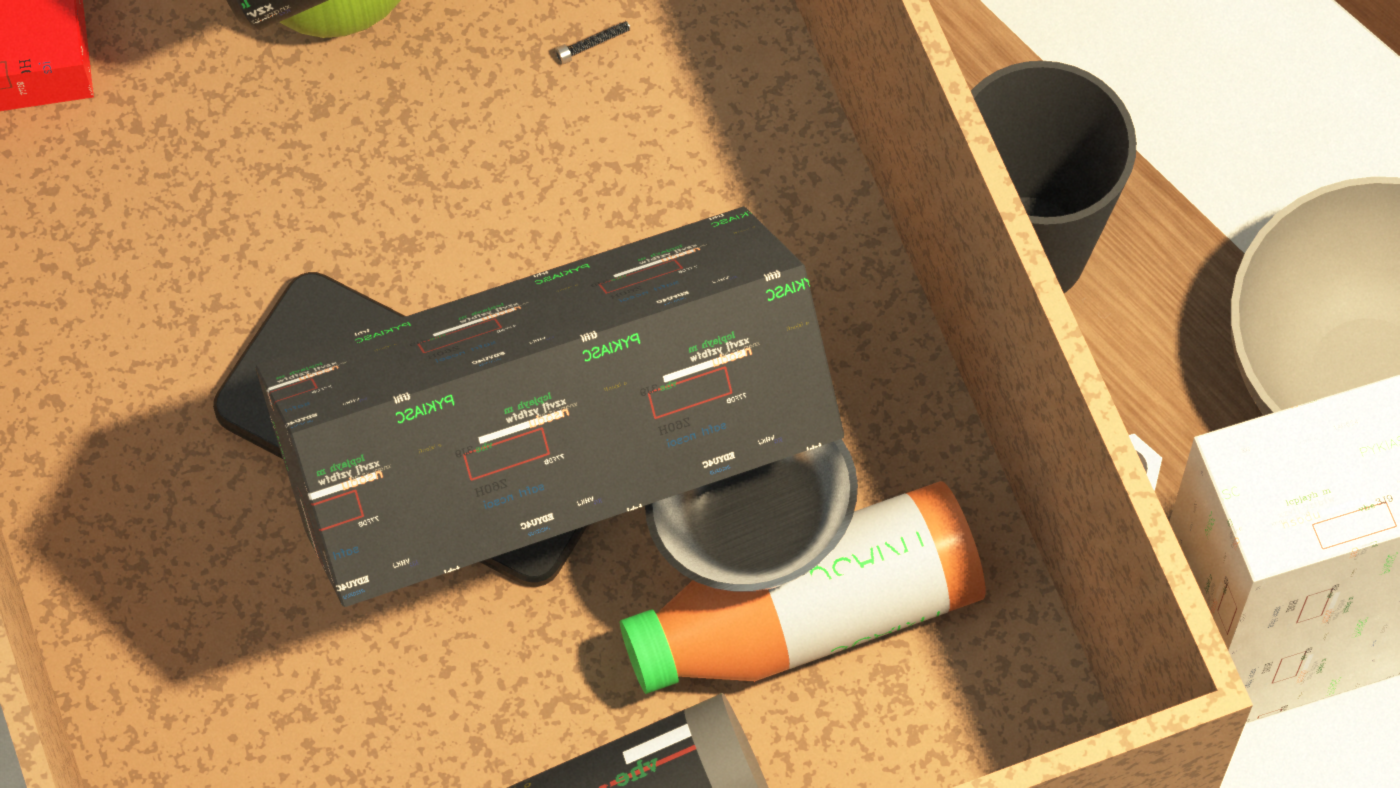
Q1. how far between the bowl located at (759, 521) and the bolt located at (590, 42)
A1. Straight-line distance, the bowl located at (759, 521) to the bolt located at (590, 42): 0.8 feet.

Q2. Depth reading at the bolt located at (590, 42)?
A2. The camera is separated from the bolt located at (590, 42) by 5.1 feet.

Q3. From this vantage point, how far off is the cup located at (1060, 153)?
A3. The estimated depth of the cup located at (1060, 153) from the camera is 4.9 feet.

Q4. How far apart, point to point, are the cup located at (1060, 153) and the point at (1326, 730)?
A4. Between the cup located at (1060, 153) and the point at (1326, 730), the distance is 0.8 feet.

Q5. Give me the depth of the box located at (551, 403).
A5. The camera sees the box located at (551, 403) at a depth of 4.4 feet.

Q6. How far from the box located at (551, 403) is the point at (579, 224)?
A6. The vector from the point at (579, 224) to the box located at (551, 403) has a length of 0.7 feet.

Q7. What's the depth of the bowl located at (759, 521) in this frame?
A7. Along the camera's viewing axis, the bowl located at (759, 521) is 4.7 feet out.

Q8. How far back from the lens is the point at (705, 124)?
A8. The point at (705, 124) lies at roughly 5.1 feet from the camera.

